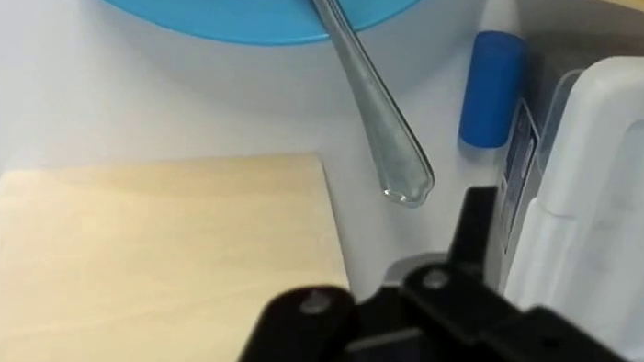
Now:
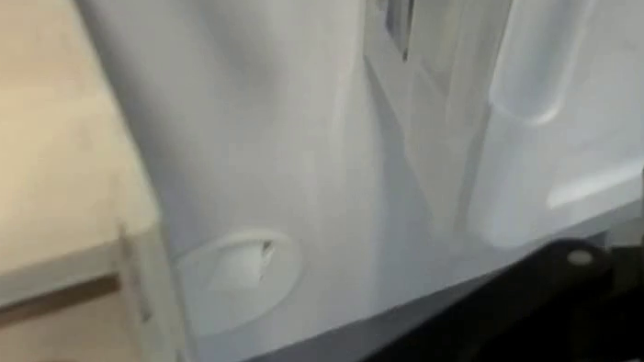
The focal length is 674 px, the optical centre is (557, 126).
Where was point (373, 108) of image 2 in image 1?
hidden
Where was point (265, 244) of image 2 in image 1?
out of view
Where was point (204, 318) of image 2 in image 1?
out of view
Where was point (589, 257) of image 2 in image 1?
on the gripper
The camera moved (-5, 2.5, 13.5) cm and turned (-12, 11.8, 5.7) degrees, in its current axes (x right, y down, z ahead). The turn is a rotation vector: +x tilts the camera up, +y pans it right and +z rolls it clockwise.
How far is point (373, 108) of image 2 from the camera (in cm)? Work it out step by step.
In image 1: hidden, so can't triangulate
Estimated depth ≈ 34.7 cm
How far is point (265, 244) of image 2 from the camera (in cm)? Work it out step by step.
In image 1: out of view, so can't triangulate
Estimated depth ≈ 36.4 cm
